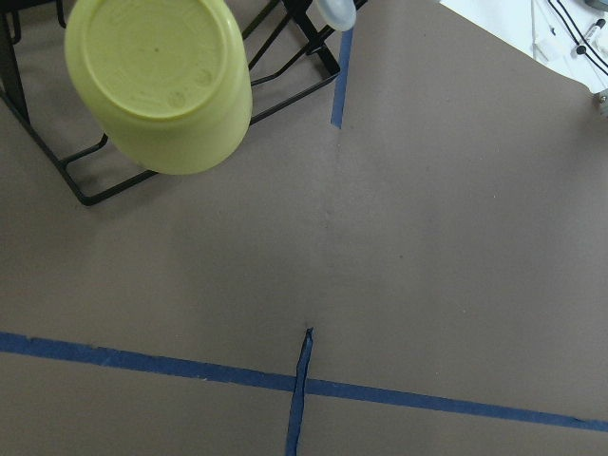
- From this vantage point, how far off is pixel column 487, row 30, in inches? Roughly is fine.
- Estimated at 20 in.
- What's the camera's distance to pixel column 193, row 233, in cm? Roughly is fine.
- I'd estimate 29 cm.
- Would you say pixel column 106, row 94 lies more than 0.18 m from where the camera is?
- No.
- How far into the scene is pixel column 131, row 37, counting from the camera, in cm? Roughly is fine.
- I'd estimate 14 cm.
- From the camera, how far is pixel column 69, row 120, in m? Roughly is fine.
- Looks like 0.27 m.
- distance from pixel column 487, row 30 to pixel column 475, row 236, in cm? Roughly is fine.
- Around 25 cm, point to point.
